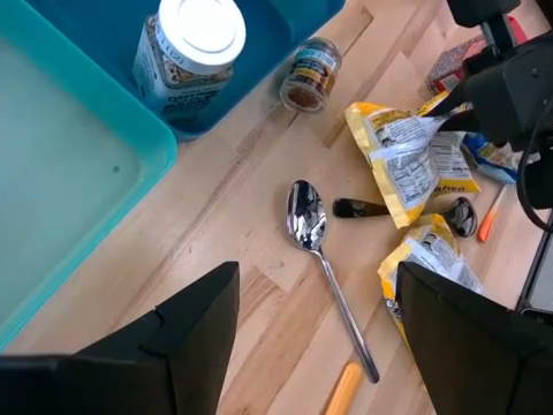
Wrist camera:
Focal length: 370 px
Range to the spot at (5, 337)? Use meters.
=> That's 0.231 meters.
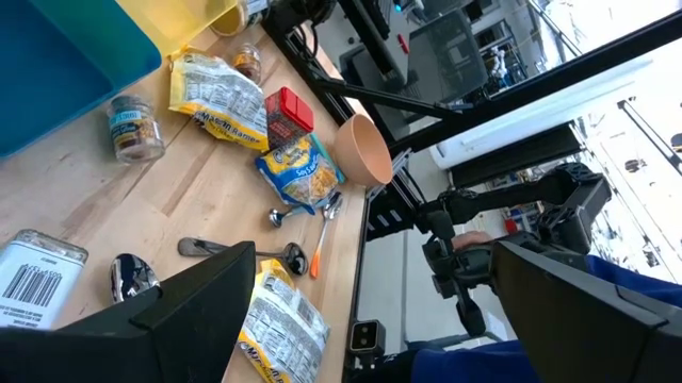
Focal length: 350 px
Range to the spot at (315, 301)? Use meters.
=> That's 0.491 meters.
